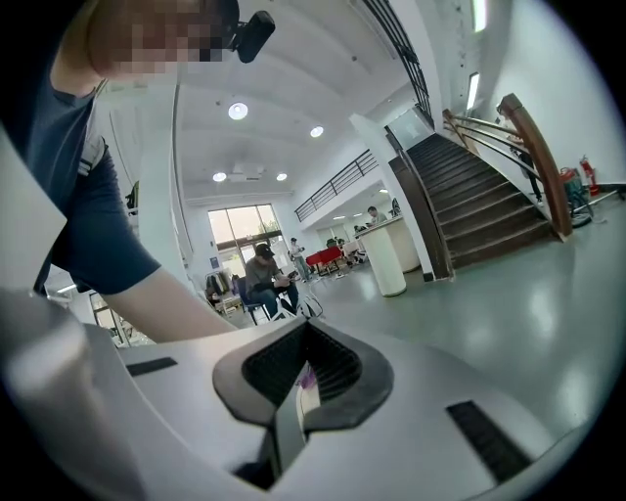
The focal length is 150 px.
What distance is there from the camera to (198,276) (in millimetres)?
4798

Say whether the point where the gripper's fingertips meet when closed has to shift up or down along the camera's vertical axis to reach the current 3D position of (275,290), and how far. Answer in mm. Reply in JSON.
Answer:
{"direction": "down", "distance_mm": 438}

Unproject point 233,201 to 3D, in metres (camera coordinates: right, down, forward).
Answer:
(-3.779, -2.234, 6.559)

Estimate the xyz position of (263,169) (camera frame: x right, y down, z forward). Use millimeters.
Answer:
(-2133, -3479, 6065)

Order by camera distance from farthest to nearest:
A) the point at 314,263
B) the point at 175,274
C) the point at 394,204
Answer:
the point at 314,263 > the point at 394,204 > the point at 175,274

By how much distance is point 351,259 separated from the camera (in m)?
4.37

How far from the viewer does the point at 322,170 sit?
6.59m

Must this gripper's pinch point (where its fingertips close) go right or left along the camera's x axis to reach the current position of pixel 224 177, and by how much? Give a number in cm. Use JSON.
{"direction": "left", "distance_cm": 345.1}

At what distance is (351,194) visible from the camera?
5.79m

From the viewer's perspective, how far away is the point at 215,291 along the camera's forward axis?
4841 mm

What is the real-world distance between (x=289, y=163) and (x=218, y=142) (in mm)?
3209

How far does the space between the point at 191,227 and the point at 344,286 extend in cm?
629.8

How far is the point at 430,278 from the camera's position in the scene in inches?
49.52

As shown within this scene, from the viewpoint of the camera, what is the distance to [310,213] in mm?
7455

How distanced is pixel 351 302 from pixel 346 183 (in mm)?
5398

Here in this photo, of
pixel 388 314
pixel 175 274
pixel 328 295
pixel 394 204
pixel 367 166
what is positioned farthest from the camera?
pixel 367 166

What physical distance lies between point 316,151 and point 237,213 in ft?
15.75

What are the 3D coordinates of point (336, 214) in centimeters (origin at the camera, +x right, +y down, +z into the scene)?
(127.7, -158.8, 713.3)

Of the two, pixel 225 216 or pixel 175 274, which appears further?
pixel 225 216

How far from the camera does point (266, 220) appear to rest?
7.58 metres

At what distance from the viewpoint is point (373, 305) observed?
139.8 cm

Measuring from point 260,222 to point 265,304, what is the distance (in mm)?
6480

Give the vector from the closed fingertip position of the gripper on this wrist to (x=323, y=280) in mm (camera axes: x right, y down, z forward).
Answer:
(329, 825, 3718)

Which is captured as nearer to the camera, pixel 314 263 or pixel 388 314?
pixel 388 314

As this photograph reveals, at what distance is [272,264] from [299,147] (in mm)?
5880

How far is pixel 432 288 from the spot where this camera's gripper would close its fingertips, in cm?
157.0

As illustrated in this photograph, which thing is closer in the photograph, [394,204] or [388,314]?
[388,314]
